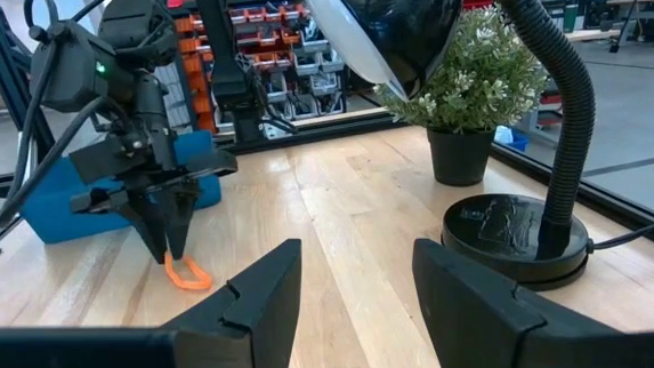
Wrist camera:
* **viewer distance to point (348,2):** 8 inches.
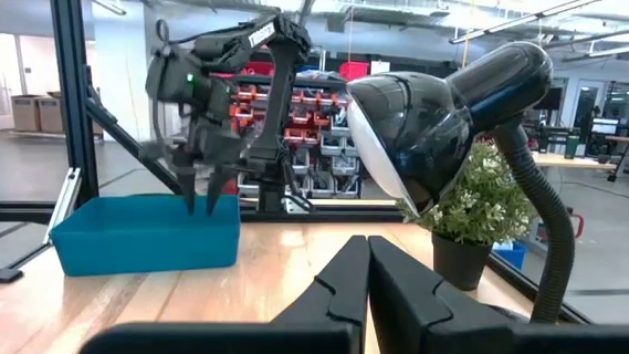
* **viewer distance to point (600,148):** 185 inches.
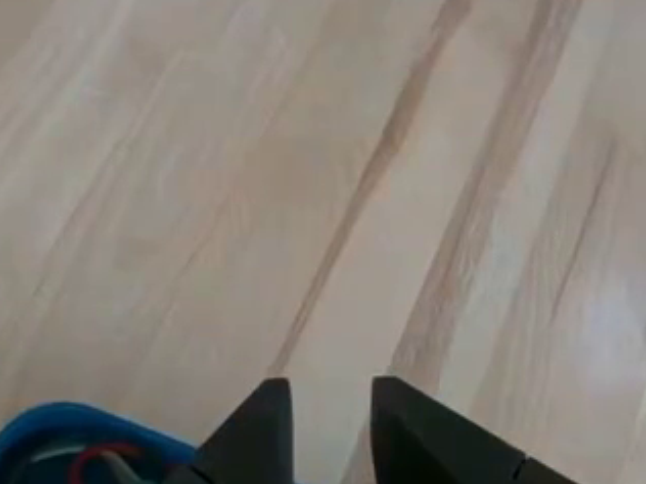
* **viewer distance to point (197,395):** 9 inches.
